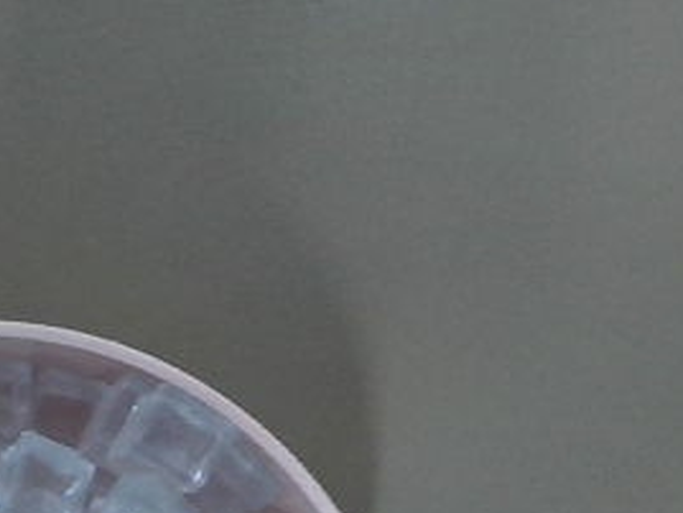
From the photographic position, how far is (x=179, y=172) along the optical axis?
0.364m

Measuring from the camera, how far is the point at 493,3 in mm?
370

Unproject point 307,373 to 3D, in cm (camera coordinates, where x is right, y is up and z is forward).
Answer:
(-1.1, -3.6, 36.5)

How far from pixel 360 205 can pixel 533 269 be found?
0.056 metres

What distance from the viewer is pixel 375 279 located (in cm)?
36.7

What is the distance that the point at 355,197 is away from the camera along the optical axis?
0.367 meters

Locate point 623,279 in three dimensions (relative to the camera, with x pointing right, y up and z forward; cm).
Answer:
(8.6, -0.7, 37.1)

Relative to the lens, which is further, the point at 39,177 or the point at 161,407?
the point at 39,177

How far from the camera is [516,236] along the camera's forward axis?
1.213 ft

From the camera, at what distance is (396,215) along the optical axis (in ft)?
1.206

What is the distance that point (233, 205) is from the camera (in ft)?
1.196

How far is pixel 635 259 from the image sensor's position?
37.2cm

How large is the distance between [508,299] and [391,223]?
0.043 m

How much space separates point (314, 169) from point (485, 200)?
0.053 m

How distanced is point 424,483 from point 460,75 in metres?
0.126

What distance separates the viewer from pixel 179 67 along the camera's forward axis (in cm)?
36.4

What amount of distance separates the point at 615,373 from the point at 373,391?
0.242ft

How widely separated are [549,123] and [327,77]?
0.070m

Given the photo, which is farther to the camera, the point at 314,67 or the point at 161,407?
the point at 314,67

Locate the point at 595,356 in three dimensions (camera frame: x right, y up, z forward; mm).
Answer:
(77, -30, 371)
